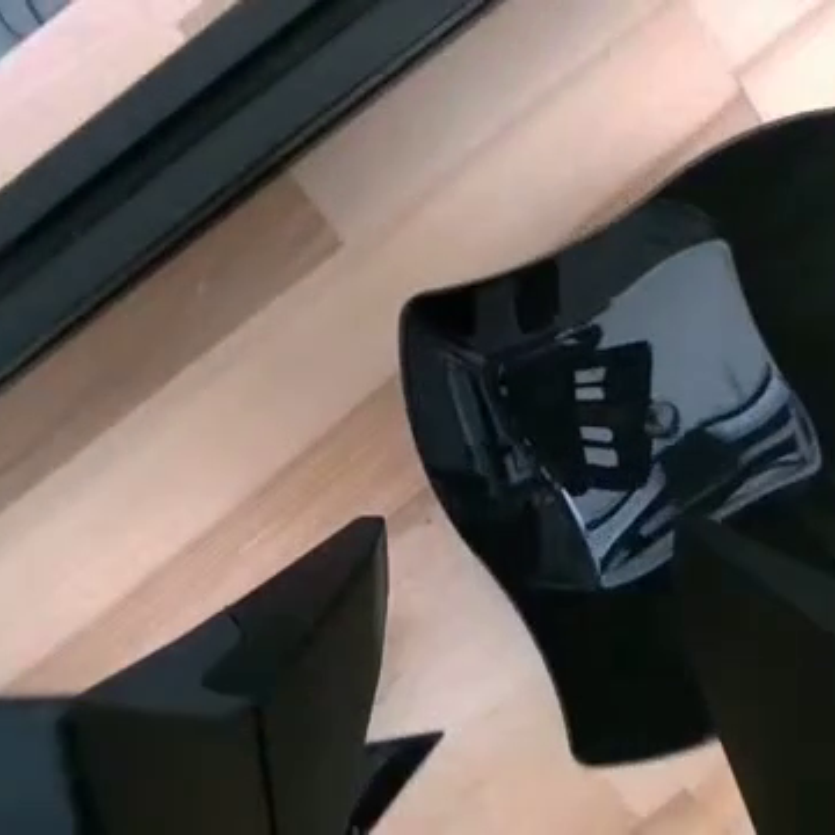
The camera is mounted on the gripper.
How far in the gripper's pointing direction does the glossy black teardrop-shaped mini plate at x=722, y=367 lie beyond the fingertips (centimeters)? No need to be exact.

1 cm

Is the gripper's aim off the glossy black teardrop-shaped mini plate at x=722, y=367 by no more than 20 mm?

No

